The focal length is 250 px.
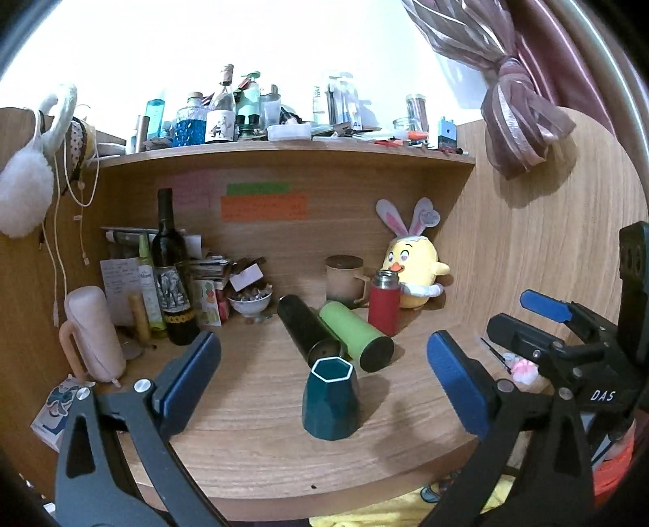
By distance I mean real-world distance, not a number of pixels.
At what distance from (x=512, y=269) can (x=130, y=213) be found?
2.835 ft

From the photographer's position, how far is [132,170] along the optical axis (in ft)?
1.20

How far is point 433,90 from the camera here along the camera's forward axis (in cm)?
55.3

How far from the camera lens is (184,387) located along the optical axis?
0.229 ft

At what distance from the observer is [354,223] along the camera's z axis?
0.64 m

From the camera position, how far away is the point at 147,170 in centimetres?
40.1

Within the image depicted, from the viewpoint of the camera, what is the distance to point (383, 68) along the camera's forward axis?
0.55m

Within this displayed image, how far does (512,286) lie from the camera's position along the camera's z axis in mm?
359

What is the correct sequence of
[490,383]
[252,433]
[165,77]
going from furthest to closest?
[165,77] → [252,433] → [490,383]

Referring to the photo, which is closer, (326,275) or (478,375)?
(478,375)

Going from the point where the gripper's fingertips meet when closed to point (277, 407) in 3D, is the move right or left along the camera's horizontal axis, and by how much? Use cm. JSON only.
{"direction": "left", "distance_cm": 6.3}

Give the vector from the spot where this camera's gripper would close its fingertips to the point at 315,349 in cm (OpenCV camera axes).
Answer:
(-1.2, 9.8, 23.4)

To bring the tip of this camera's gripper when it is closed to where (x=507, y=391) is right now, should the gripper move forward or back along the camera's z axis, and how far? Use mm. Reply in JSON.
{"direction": "back", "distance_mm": 72}

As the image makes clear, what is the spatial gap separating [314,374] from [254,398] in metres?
0.13

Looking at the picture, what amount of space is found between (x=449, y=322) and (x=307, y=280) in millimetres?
374

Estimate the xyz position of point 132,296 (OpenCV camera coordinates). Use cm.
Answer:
(-38.4, 6.9, 38.7)

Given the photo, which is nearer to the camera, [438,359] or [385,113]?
[438,359]

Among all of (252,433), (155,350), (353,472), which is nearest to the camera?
(353,472)

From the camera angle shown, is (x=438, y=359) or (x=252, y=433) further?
(x=252, y=433)

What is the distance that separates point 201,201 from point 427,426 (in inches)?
24.87

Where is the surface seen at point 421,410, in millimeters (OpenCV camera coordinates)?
(135, 203, 279)

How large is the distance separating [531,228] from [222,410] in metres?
0.56

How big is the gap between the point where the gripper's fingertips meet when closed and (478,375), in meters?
0.08

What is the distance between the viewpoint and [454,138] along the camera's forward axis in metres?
0.46

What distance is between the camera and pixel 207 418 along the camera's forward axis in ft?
0.84

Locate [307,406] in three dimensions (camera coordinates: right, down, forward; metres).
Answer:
(-0.018, 0.164, 0.250)

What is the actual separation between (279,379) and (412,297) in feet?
1.11
